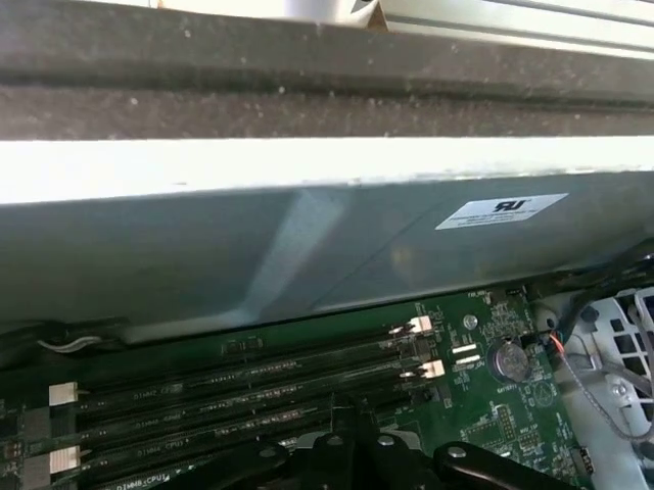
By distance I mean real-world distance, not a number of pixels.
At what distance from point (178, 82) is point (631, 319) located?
0.29 metres

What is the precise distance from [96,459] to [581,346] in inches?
10.62

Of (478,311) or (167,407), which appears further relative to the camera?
(478,311)

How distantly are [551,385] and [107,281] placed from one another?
0.22 m

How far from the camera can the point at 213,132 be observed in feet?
0.12

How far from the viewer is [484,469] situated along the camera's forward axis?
0.09 metres

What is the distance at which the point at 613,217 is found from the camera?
13.2 centimetres

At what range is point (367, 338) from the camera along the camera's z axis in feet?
0.62

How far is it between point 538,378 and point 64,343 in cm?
22.0

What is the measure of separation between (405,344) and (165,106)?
174 mm

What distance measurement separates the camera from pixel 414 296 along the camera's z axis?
200mm

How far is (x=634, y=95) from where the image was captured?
5.7 centimetres

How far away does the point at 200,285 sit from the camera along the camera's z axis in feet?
0.40

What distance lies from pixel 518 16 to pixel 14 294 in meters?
0.40

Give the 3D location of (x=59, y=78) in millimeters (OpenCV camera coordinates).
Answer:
(-22, -14, 32)

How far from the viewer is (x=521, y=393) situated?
20.9 cm

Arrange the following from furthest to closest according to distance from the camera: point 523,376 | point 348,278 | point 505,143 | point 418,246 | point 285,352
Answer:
point 523,376, point 285,352, point 348,278, point 418,246, point 505,143

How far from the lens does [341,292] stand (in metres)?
0.16

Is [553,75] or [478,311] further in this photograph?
[478,311]

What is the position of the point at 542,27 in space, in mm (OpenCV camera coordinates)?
(187, -194, 347)

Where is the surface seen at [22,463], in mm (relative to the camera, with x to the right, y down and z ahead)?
(-105, 74, 138)

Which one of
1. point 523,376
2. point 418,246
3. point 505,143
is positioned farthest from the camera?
point 523,376

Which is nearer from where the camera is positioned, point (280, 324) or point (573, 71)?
point (573, 71)
